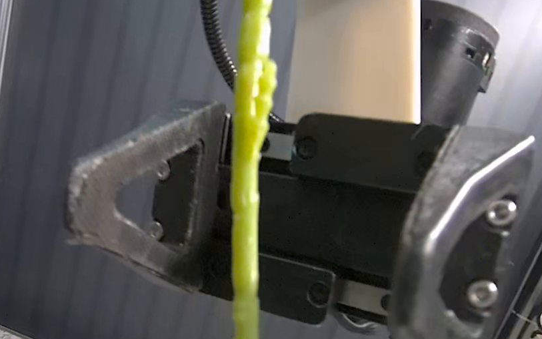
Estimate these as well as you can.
<question>Seen from the camera, which is farther off, point (x=40, y=337) or point (x=125, y=145)?</question>
<answer>Point (x=40, y=337).</answer>
<question>Tell me the distance from the viewpoint to point (x=187, y=133).</question>
<answer>5.9 inches.</answer>
<question>How far does point (x=1, y=299) lie from the point of view of this shot?</question>
<answer>33.8 inches.</answer>
<question>Estimate how far from the lens point (x=339, y=263) is.</question>
<answer>5.9 inches.</answer>
<question>From this vantage point, how far off is point (x=522, y=138)?</question>
<answer>4.3 inches.</answer>
<question>Looking at this photo, what's the depth of point (x=3, y=261)?</question>
<answer>33.5 inches.</answer>
